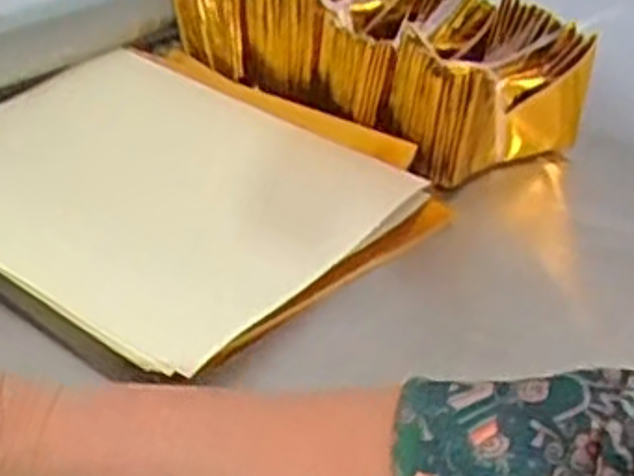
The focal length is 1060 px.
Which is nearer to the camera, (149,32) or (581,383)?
(581,383)

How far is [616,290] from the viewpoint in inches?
22.19

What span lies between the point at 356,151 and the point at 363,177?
2.2 centimetres

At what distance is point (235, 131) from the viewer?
0.640 metres

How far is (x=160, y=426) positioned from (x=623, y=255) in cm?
30.7

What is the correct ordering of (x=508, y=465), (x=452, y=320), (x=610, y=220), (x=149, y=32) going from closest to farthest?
(x=508, y=465), (x=452, y=320), (x=610, y=220), (x=149, y=32)

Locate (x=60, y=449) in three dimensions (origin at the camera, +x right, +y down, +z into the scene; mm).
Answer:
(-91, 75, 370)

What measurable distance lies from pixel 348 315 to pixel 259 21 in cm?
23.8

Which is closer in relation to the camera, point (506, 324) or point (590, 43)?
point (506, 324)

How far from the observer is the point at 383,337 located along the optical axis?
0.525 metres

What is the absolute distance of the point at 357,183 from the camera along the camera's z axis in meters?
0.610

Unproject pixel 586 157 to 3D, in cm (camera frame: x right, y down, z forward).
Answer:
(15.8, -4.8, 64.3)

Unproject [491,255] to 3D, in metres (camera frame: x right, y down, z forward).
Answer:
(0.091, 0.009, 0.565)

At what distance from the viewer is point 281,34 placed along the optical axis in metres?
0.665

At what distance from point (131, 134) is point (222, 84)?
0.098 metres

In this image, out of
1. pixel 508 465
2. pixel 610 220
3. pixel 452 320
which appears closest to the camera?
pixel 508 465

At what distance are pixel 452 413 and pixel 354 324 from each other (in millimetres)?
156

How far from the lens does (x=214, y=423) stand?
1.241 ft

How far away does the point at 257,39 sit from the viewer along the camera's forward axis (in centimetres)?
68.3

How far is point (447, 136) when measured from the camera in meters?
0.602

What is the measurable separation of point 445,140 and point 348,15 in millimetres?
126

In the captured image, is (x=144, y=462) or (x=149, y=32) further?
(x=149, y=32)

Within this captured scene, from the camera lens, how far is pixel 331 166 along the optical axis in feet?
2.035
